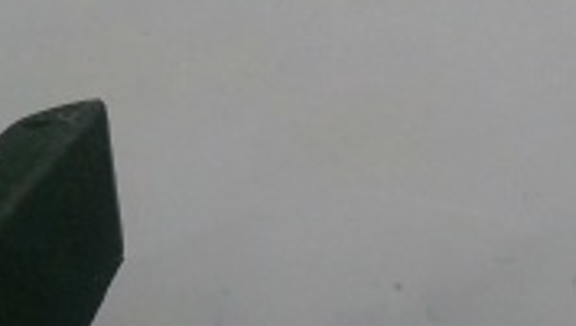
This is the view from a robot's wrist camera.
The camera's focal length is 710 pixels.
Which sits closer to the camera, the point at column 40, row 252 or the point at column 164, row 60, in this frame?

the point at column 40, row 252

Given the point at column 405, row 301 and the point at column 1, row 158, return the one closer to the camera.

the point at column 1, row 158

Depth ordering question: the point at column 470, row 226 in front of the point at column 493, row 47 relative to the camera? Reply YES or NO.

YES

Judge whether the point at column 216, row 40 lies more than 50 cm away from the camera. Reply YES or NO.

NO

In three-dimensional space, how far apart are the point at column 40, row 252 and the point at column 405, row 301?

9.7 cm

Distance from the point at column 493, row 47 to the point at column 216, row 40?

8.7 cm

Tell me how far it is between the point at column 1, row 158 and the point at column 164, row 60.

12.9 cm

